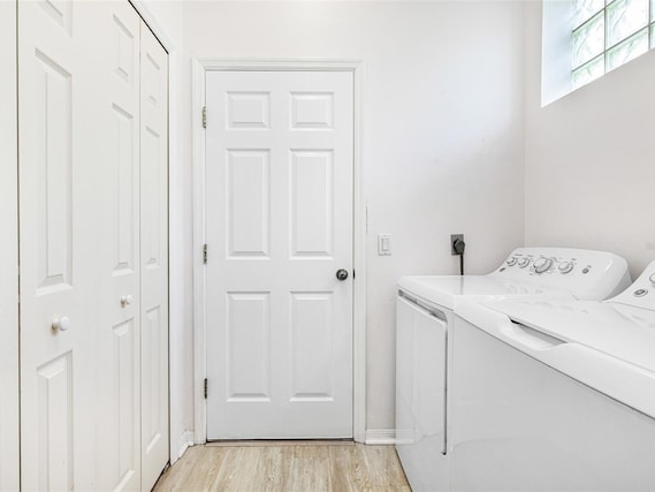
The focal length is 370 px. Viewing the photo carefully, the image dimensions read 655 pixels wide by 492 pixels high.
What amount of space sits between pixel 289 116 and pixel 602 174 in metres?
1.41

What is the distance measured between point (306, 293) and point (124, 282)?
2.93 feet

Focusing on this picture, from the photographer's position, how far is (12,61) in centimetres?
79

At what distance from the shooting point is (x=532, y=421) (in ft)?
2.57

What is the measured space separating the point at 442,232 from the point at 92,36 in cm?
169

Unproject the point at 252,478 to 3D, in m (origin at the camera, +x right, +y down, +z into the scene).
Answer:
(-0.34, 1.04, 1.66)

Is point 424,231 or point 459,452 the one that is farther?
point 424,231

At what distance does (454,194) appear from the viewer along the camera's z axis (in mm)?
1999

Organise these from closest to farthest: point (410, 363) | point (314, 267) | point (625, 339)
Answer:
point (625, 339) → point (410, 363) → point (314, 267)

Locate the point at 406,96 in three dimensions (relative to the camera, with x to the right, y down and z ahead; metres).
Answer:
(0.42, -0.79, 1.97)

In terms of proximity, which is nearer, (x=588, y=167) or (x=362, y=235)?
(x=588, y=167)

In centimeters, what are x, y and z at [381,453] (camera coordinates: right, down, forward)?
(27, 104, 188)

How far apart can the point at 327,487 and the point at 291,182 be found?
1.43 meters

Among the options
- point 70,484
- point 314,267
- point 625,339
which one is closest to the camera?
point 625,339

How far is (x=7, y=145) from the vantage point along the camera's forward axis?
781 mm

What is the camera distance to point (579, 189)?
63.5 inches

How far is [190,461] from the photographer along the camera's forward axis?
70.2 inches

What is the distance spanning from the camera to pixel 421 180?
6.51 feet

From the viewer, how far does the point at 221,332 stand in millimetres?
1940

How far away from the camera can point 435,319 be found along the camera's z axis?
4.41ft

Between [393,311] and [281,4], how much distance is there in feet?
5.58

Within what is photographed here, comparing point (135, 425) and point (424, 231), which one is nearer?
point (135, 425)

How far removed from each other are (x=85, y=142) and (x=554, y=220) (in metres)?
1.92
